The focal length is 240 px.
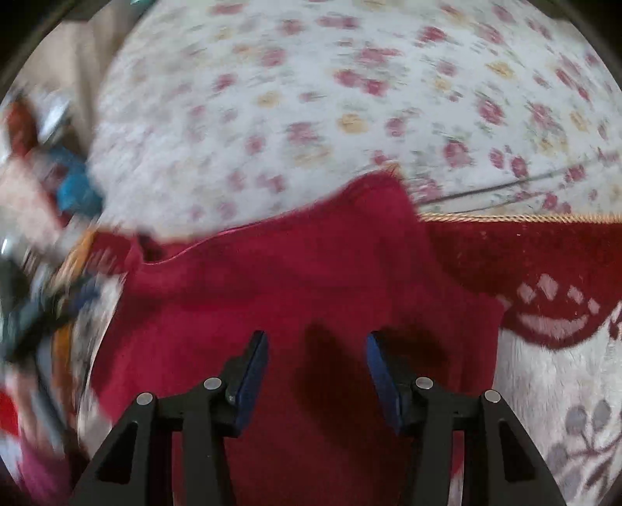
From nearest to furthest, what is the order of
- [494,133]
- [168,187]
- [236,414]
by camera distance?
1. [236,414]
2. [494,133]
3. [168,187]

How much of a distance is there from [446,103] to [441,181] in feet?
0.257

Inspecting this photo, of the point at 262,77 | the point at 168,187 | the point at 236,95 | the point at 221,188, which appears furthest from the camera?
the point at 168,187

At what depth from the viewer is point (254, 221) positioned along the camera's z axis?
0.314 meters

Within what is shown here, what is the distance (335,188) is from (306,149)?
0.053 metres

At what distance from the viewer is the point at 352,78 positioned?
6.96 inches

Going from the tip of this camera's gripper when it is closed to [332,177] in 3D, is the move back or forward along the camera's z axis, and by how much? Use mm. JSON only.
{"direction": "forward", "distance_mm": 107}

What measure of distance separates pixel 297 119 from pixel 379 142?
92mm

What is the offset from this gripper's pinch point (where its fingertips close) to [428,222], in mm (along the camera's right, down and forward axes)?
(113, -90, 85)

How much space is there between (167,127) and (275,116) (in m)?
0.252

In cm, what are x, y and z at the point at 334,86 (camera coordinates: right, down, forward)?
(2.2, -19.3, 18.7)

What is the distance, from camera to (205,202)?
332 millimetres

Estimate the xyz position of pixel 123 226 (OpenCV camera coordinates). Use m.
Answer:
(-0.491, -0.130, 0.468)

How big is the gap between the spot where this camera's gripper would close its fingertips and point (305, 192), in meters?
0.185

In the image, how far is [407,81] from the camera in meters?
0.157

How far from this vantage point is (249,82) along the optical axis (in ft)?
0.696

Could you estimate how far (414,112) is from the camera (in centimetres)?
16.8

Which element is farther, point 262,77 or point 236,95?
point 236,95

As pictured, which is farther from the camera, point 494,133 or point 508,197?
point 508,197

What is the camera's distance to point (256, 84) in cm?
21.2

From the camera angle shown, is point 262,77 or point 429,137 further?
point 262,77

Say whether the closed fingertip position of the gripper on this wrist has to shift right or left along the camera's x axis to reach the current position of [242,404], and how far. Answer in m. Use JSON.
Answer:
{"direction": "left", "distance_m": 0.026}

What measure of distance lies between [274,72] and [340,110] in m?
0.099

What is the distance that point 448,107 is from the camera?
0.152 meters

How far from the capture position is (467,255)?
0.181 meters

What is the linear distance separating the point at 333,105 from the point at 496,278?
0.220 metres

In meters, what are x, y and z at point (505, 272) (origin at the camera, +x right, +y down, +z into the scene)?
(0.160, -0.003, 0.153)
